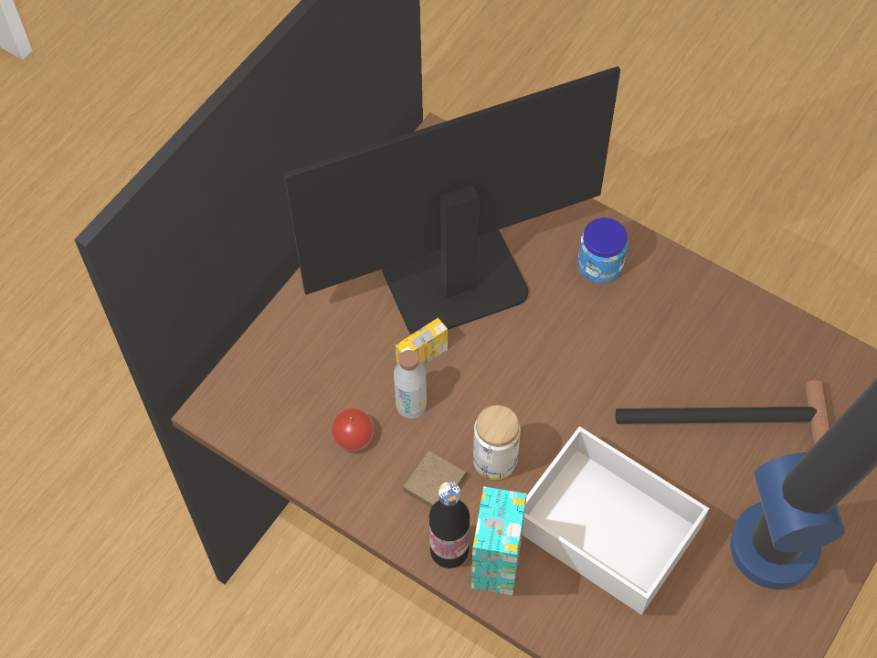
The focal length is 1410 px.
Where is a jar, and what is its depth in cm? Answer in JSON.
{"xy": [496, 442], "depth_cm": 213.9}
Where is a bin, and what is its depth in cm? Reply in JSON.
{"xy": [611, 519], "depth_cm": 221.9}
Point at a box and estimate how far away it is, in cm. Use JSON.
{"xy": [498, 540], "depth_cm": 201.8}
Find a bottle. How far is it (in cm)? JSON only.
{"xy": [449, 527], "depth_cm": 205.4}
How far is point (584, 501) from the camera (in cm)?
223.5
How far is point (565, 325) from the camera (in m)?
2.40
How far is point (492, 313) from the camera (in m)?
2.41
